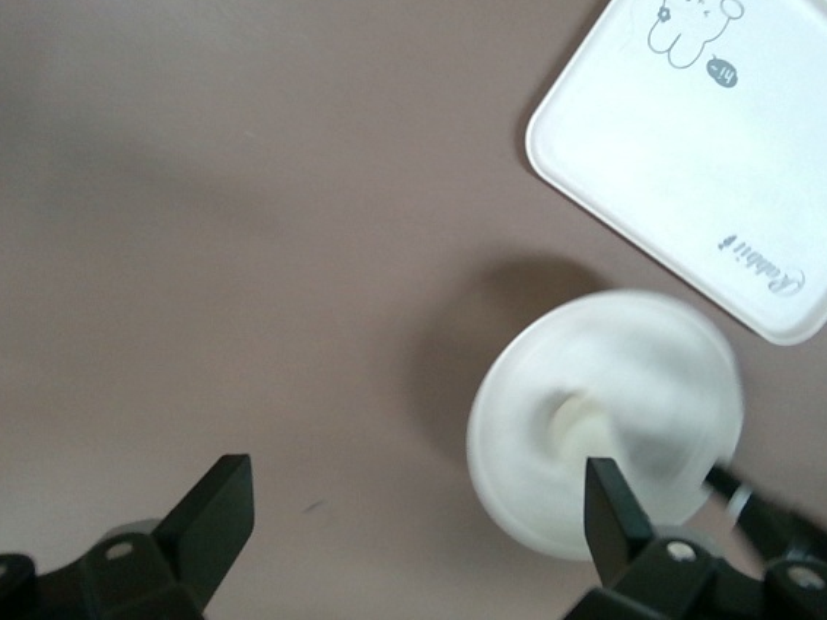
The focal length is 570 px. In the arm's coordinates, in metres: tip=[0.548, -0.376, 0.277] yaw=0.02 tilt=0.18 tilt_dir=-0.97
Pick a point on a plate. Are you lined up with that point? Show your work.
Plate: at (654, 359)
Where the gripper would land: (402, 269)
Gap right in the image ~ 0.206 m
Gap up in the image ~ -0.086 m
Image right, in the arm's axes = (cos(yaw), sin(yaw)) = (cos(0.02), sin(0.02)) = (1.000, 0.020)
Image up, in the arm's axes = (-sin(yaw), cos(yaw)) = (-0.020, 1.000)
Move = gap right * image right + gap up * image up = 0.206 * (1.000, 0.020) + (-0.086) * (-0.020, 1.000) = (0.208, -0.082) m
Goal = tip + move = (0.548, -0.376) + (0.208, -0.082) = (0.756, -0.458) m
Length of the move = sqrt(0.208**2 + (-0.082)**2) = 0.224 m
Lined up (within 0.02 m)? 0.224 >= 0.02, so no
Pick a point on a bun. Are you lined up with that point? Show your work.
Bun: at (573, 423)
Where the gripper would land: (402, 269)
Gap right in the image ~ 0.138 m
Gap up in the image ~ -0.139 m
Image right, in the arm's axes = (cos(yaw), sin(yaw)) = (cos(0.02), sin(0.02)) = (1.000, 0.020)
Image up, in the arm's axes = (-sin(yaw), cos(yaw)) = (-0.020, 1.000)
Move = gap right * image right + gap up * image up = 0.138 * (1.000, 0.020) + (-0.139) * (-0.020, 1.000) = (0.141, -0.136) m
Goal = tip + move = (0.548, -0.376) + (0.141, -0.136) = (0.689, -0.512) m
Length of the move = sqrt(0.141**2 + (-0.136)**2) = 0.196 m
Lined up (within 0.02 m)? 0.196 >= 0.02, so no
